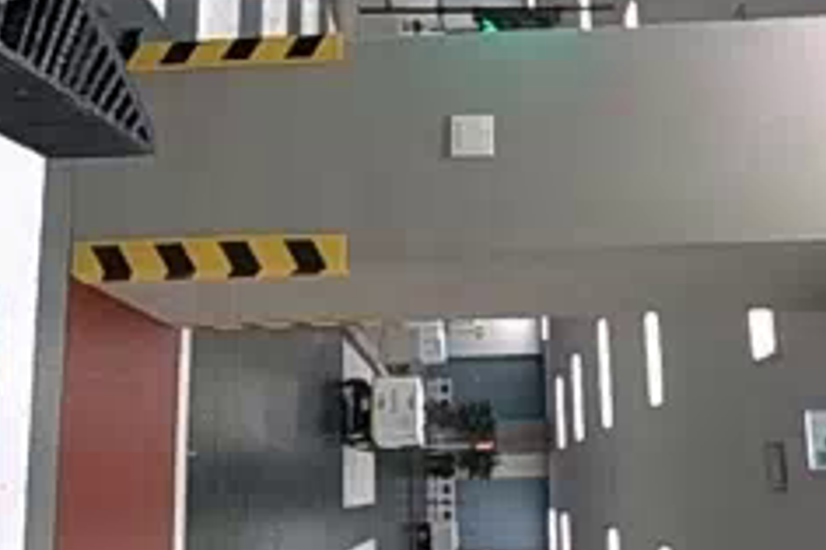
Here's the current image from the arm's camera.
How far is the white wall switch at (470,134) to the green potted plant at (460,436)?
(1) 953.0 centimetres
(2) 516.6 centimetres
(1)
